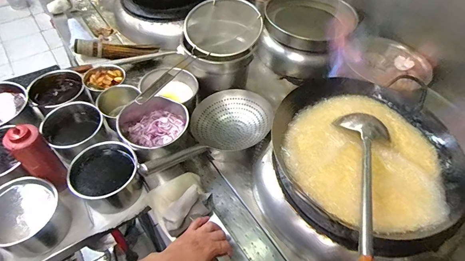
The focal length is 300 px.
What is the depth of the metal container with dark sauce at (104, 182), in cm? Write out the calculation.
Edges: (66, 180), (142, 180)
True size: about 19.3 cm
Apparent size = 142 - 66 = 76 px
Distance from the camera = focal length * true size / apparent size = 300 * 19.3 / 76 = 76.2 cm
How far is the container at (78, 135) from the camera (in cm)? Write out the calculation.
Edges: (48, 145), (101, 112)
True size: about 17.7 cm
Apparent size = sqrt((101 - 48)^2 + (145 - 112)^2) = 62 px
Distance from the camera = focal length * true size / apparent size = 300 * 17.7 / 62 = 85.6 cm
